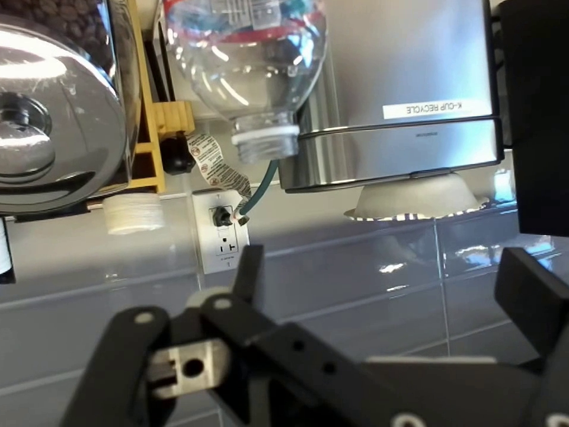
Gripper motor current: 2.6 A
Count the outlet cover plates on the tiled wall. one
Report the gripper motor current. 2.6 A
What's the distance from my viewpoint to the bottle at (247, 70)? [cm] Digits only. 16.4
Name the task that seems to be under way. reaching for a plastic bottle
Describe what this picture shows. An upside-down view of a coffee area shows a clear plastic bottle, a metal K-cup recycling bin, a coffee bean container and a wall outlet on grey tiles, with a black gripper in the foreground.
